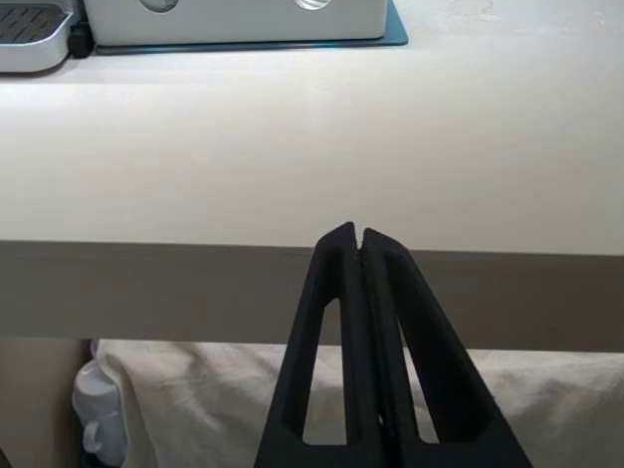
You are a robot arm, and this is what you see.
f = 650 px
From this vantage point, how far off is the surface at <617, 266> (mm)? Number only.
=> 400
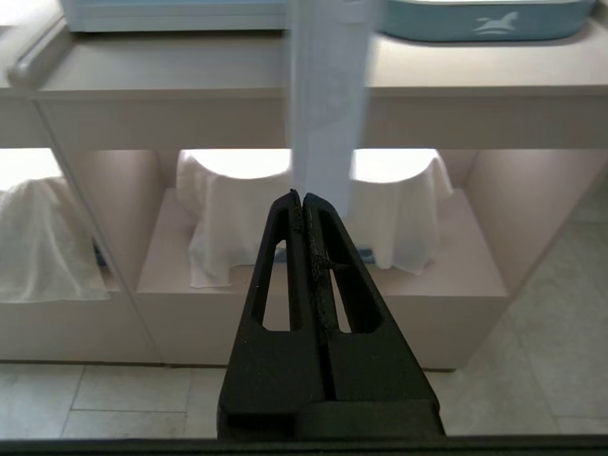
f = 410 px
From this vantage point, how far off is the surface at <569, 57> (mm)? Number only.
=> 591
